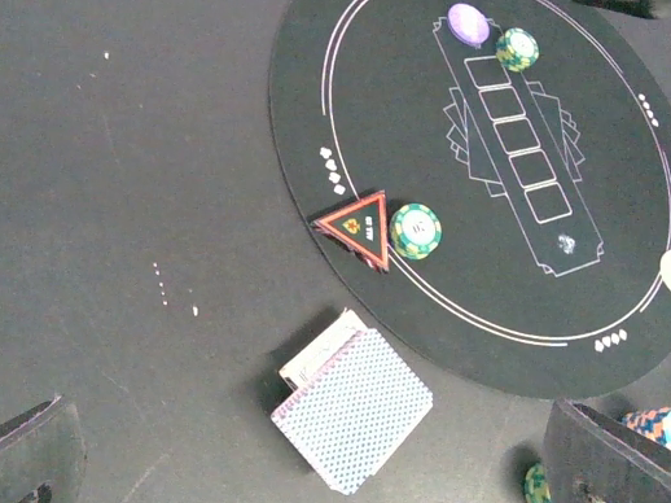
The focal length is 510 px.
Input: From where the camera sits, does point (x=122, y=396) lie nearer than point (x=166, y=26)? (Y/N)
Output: Y.
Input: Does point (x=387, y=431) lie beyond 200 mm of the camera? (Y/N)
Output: Y.
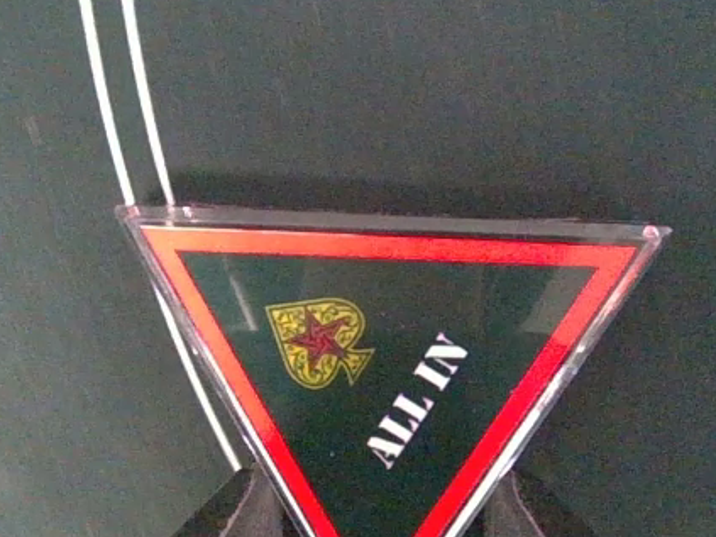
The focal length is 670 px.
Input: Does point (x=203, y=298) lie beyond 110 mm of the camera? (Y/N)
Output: N.
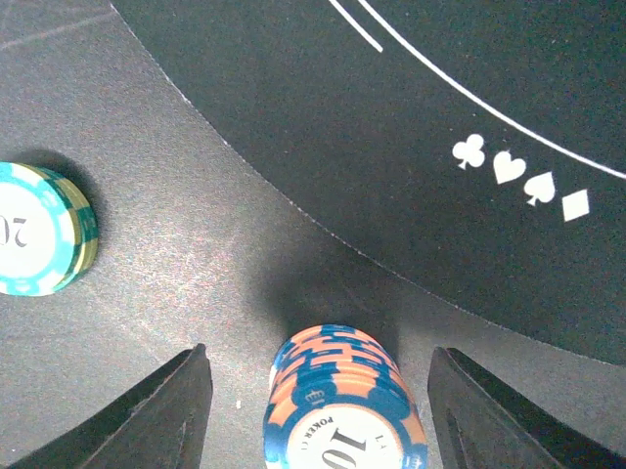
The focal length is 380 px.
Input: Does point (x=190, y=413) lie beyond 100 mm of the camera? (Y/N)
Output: N.
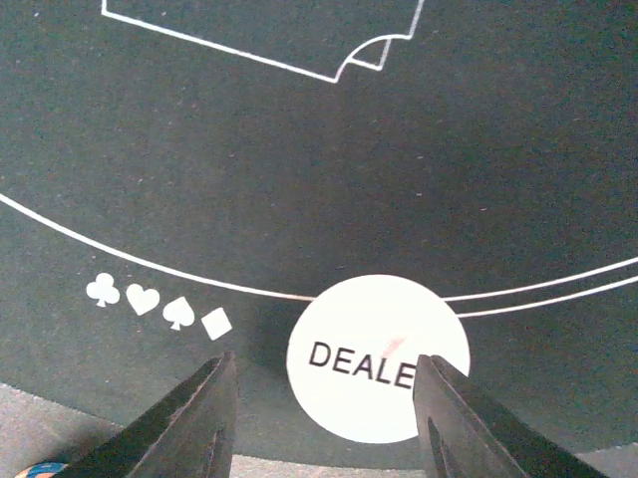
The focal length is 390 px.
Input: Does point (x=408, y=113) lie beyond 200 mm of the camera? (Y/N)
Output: N.
